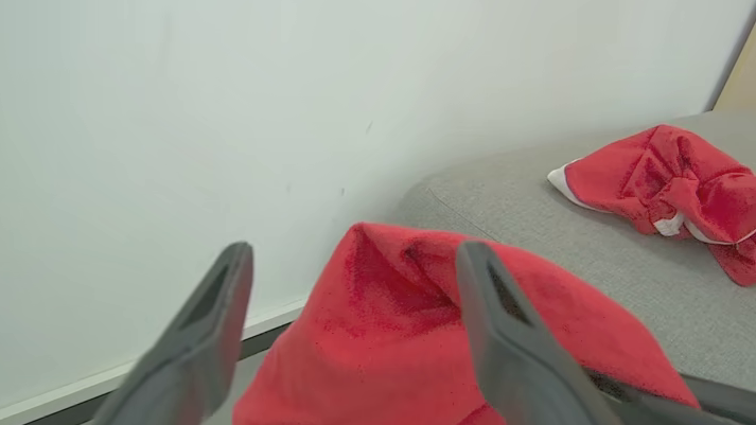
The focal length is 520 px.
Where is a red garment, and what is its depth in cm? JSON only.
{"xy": [662, 180], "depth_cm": 55.4}
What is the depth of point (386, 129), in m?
0.732
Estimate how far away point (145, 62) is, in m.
0.494
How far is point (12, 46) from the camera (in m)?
0.424
